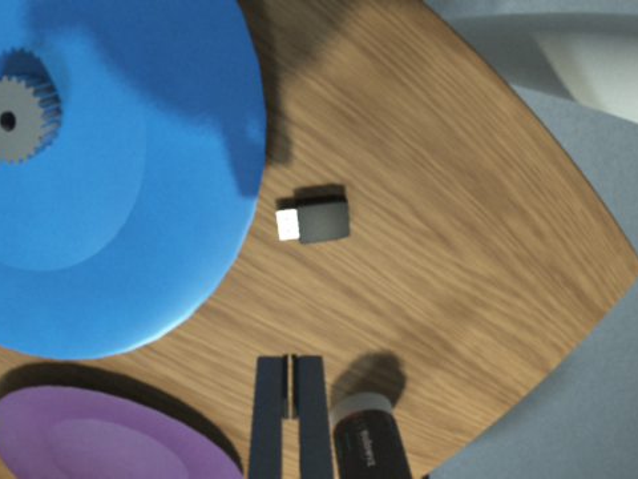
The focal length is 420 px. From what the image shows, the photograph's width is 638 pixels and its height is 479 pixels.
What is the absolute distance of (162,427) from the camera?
24.5cm

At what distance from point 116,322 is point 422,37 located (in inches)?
8.22

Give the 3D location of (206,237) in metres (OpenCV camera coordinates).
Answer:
(-0.052, -0.001, 0.190)

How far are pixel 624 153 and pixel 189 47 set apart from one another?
1.37 meters

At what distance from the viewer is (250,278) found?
0.22m

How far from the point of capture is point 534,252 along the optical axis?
232 millimetres

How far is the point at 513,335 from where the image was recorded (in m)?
0.26

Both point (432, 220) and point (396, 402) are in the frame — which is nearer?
point (432, 220)

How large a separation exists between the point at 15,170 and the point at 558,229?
301 millimetres

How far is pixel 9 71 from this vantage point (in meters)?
0.15

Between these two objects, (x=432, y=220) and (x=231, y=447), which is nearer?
(x=432, y=220)

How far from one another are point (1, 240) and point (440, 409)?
30.4 centimetres

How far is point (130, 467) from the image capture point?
27.8 centimetres

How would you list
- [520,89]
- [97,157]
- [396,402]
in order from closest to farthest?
[97,157]
[396,402]
[520,89]

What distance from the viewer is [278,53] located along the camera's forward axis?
0.17m

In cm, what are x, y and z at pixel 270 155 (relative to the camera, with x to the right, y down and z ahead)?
(-2.2, -3.9, 19.1)

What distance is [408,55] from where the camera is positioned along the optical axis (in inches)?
6.96
